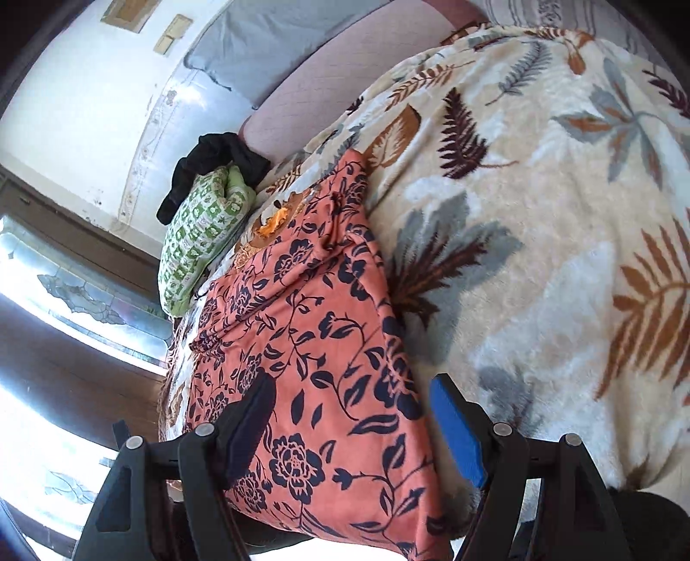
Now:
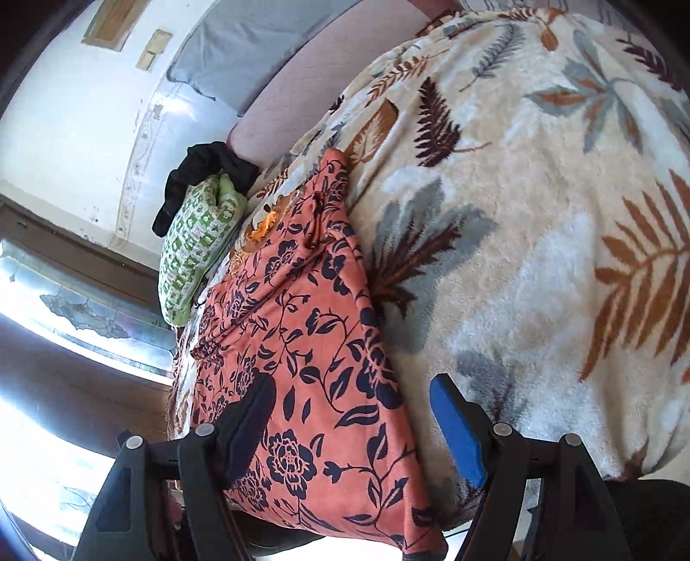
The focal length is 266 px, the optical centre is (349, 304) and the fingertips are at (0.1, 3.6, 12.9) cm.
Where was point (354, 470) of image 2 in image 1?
[367, 478]
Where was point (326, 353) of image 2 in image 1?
[341, 359]
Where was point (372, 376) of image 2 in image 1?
[392, 386]
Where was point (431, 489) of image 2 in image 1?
[446, 499]
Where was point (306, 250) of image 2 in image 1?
[324, 252]
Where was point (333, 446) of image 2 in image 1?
[346, 453]
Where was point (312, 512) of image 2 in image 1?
[315, 517]
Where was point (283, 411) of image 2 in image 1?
[290, 414]
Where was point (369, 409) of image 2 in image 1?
[387, 419]
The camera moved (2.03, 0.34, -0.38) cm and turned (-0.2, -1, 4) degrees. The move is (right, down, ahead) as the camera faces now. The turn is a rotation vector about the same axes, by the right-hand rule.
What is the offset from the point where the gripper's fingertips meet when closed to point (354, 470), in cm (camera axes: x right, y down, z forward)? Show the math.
Match in image 1: (367, 478)
Lens distortion: too large to triangulate
Depth ~ 16.2 cm
Right of the camera ~ 0.3 cm
Down from the camera ~ 11.8 cm
Offset = (right, down, depth) - fingertips = (0.3, 11.8, 16.2) - (0.1, 3.6, 12.9) = (0.2, 8.2, 3.3) cm
Between the fingers? no
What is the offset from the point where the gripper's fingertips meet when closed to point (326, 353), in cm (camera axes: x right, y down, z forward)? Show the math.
Match in image 1: (341, 359)
Lens distortion: small
With the camera's turn undone = (341, 359) rotated by (0.2, 1, -4) degrees = (349, 358)
Disparity in x = 349 - 326 = 23 px
Pixels from centre = 349 - 349 = 0 px
Depth = (focal length * move right - pixels from centre * move ahead) / disparity = (266 * 2.03 - 0 * (-0.38)) / 23 = (539.98 - 0) / 23 = 539.98 / 23 = 23.5 cm
Right of the camera = (x - centre x) * depth / focal length = (326 - 349) * 23.5 / 266 = -2.0 cm
Down from the camera = (y - centre y) * depth / focal length = (353 - 304) * 23.5 / 266 = 4.3 cm
Offset = (right, down, depth) - fingertips = (-2.0, 4.3, 23.5) - (0.1, 3.6, 12.9) = (-2.1, 0.7, 10.6) cm
Between the fingers? no
